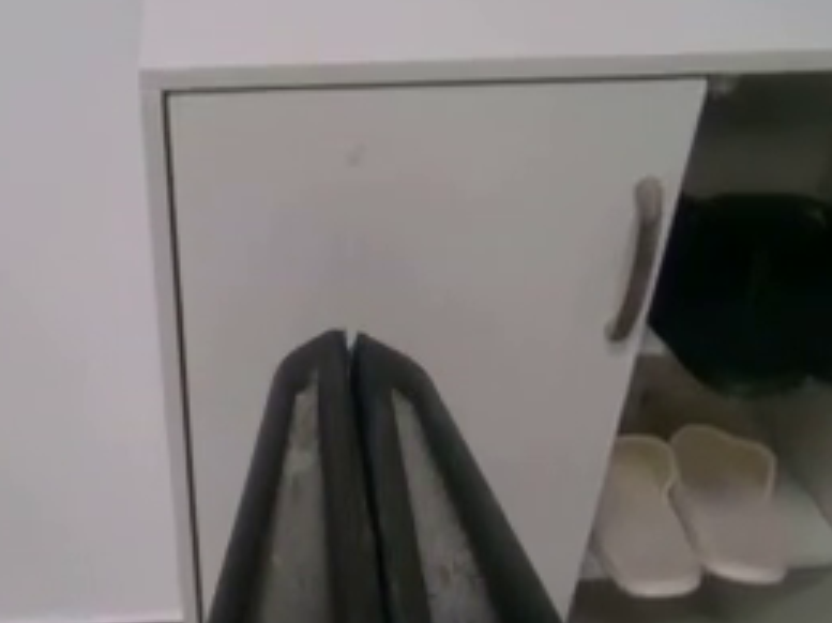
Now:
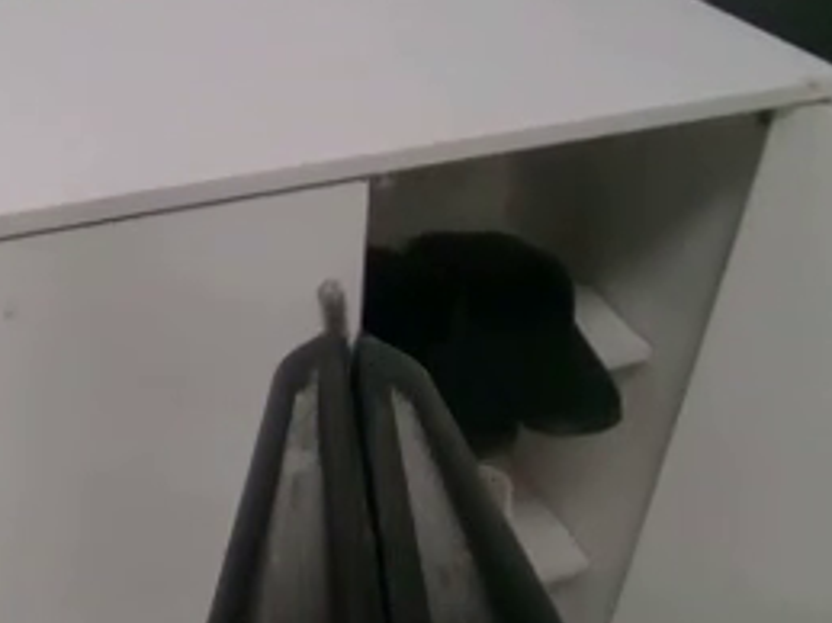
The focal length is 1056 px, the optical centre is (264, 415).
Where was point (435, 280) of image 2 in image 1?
[735, 230]
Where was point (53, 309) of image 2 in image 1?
[396, 163]
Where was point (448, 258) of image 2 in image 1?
[753, 213]
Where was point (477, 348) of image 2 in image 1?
[772, 299]
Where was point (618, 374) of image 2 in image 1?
out of view
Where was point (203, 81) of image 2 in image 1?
out of view
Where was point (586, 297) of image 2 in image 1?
out of view
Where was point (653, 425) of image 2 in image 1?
out of view
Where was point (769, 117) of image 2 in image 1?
out of view
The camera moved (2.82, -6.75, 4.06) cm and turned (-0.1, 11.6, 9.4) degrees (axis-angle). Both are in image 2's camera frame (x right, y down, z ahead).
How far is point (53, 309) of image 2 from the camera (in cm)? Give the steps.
In image 1: (396, 163)
Lens distortion: small
Without the rotation = (396, 163) rotated by (0.1, -11.6, -9.4) degrees = (139, 161)
Parallax in y = 161 − 309 = -148 px
Pixels from centre = 161 − 415 = -254 px
Depth = (focal length × move down − pixels from centre × move ahead) ÷ parallax = (1056 × (-6.75) − (-254) × 4.06) ÷ (-148) = (-7128 − (-1031.24)) ÷ (-148) = -6096.76 ÷ (-148) = 41.2 cm
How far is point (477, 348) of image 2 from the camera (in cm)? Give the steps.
In image 1: (772, 299)
Lens distortion: small
Without the rotation = (772, 299) rotated by (0.1, -11.6, -9.4) degrees = (507, 246)
Parallax in y = 246 − 348 = -102 px
Pixels from centre = 246 − 415 = -169 px
Depth = (focal length × move down − pixels from centre × move ahead) ÷ parallax = (1056 × (-6.75) − (-169) × 4.06) ÷ (-102) = (-7128 − (-686.14)) ÷ (-102) = -6441.86 ÷ (-102) = 63.2 cm
